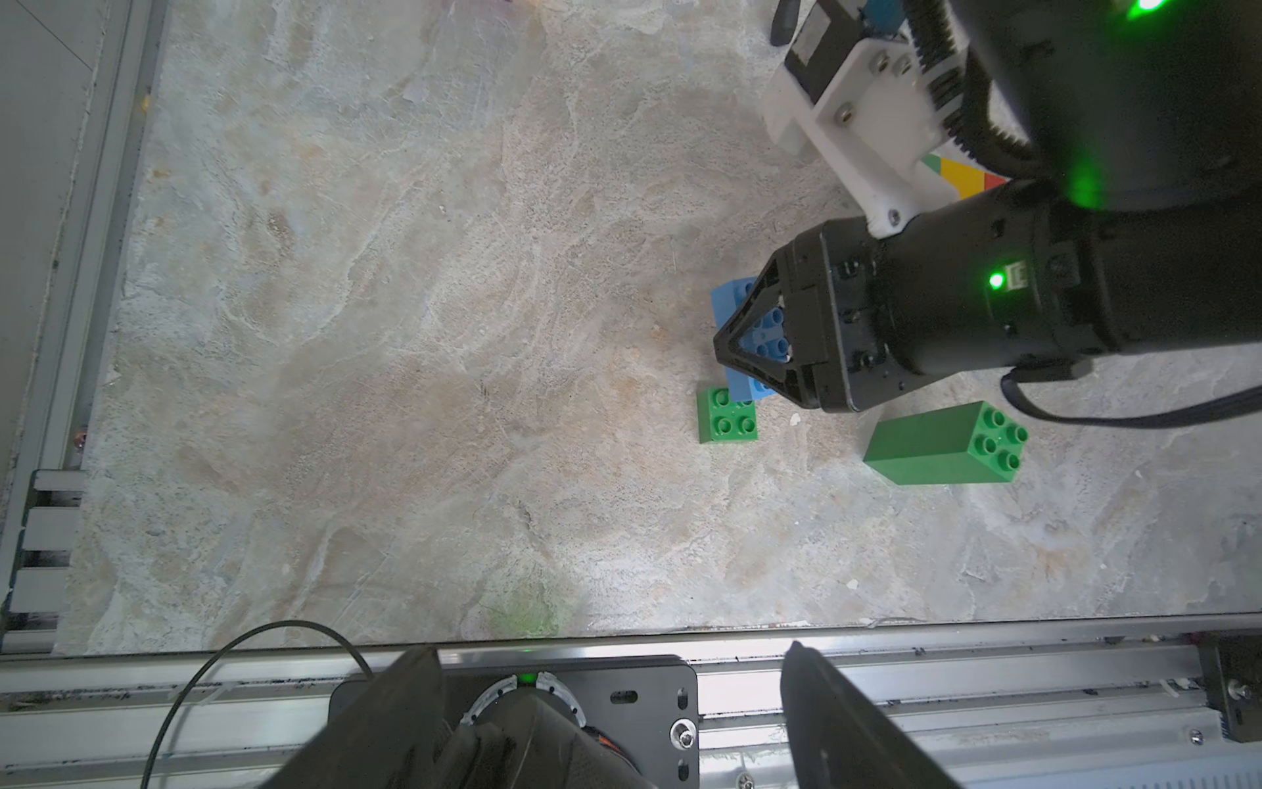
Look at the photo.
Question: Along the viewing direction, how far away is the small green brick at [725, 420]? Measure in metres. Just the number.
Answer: 0.27

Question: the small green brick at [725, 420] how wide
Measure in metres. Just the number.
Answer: 0.04

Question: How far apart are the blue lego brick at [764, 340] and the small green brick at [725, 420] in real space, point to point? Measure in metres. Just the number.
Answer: 0.05

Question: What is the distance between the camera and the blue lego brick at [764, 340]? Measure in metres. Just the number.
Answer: 0.25

